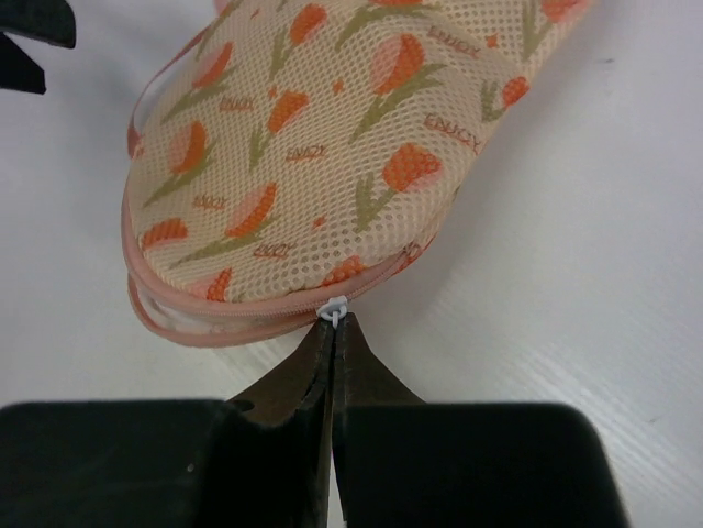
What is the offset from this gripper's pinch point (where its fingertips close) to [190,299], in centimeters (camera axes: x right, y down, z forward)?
(-5.3, -0.8, 0.6)

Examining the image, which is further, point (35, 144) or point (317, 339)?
point (35, 144)

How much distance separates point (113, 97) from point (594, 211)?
0.300m

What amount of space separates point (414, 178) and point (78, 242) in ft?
0.762

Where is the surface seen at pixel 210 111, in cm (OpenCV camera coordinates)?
(-6.3, -6.8, 19.0)

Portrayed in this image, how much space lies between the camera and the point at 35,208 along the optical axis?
0.284m

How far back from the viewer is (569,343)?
7.82 inches

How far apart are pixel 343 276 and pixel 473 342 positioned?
0.100 meters

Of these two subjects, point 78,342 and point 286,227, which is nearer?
point 286,227

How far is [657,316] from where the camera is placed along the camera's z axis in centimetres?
19.3

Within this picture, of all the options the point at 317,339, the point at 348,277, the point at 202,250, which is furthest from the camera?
the point at 202,250

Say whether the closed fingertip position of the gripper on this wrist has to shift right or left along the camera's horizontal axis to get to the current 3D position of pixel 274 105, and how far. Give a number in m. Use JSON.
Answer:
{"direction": "left", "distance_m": 0.027}

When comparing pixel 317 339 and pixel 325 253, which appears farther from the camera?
pixel 325 253

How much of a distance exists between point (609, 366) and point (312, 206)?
15.2 cm

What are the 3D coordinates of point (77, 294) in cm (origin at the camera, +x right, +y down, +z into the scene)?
(-16.9, 1.7, 26.3)

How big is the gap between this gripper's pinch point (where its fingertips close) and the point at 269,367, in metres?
0.094

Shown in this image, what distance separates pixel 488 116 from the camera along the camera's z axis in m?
0.163

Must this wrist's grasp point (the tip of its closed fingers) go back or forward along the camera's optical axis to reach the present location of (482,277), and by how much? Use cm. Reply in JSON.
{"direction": "forward", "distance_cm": 6.3}

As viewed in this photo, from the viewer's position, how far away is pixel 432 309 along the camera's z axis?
0.215m

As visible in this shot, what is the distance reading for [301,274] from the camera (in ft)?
0.448

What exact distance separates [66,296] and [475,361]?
0.799ft

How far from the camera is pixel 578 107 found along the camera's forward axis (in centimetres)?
21.8

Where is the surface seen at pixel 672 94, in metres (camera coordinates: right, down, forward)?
(0.156, -0.085, 0.210)

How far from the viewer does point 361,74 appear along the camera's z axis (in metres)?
0.165

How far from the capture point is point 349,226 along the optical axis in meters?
0.139

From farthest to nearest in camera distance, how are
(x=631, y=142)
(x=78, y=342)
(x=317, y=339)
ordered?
(x=78, y=342) → (x=631, y=142) → (x=317, y=339)

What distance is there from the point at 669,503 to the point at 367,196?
18.0 cm
